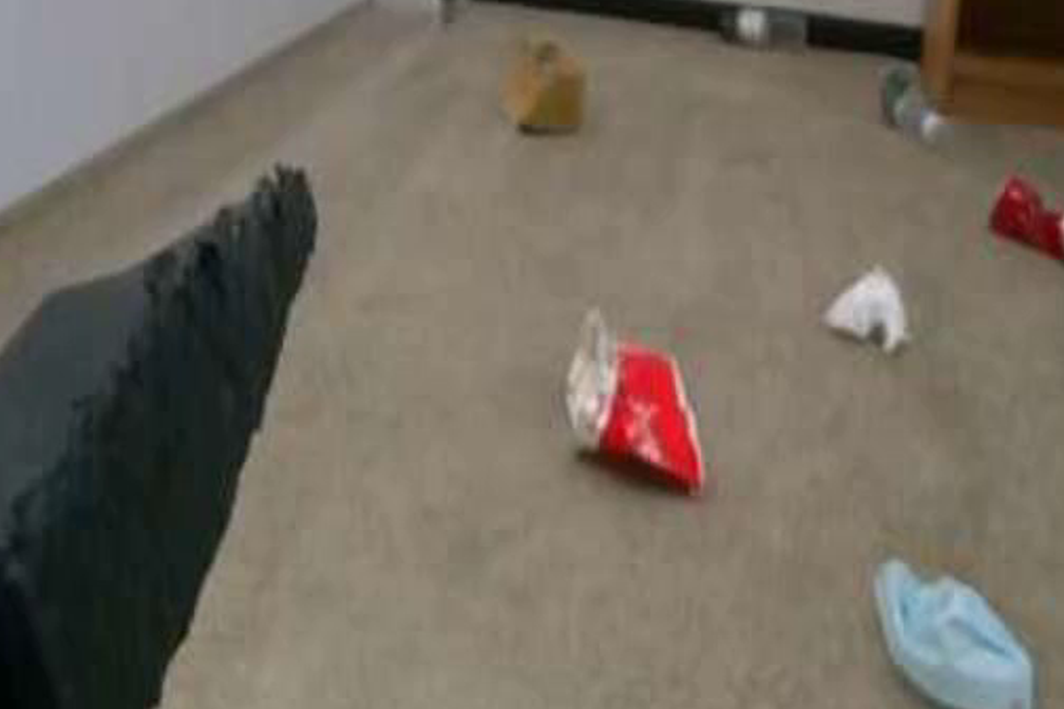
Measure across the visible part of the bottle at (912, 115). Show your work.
Physical size ~ 14.0 cm
Opposite edges: (886, 68), (929, 145)
Size in pixels = sqrt((929 - 886)**2 + (145 - 68)**2) = 88 px
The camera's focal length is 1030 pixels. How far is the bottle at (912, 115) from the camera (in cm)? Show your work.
Distance from the camera = focal length * physical size / size in pixels = 1030 * 14.0 / 88 = 163.9 cm
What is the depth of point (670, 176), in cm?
138.1
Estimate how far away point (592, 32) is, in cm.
197.1
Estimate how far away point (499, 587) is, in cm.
70.7
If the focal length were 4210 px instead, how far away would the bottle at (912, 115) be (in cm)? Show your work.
Distance from the camera = focal length * physical size / size in pixels = 4210 * 14.0 / 88 = 669.8 cm
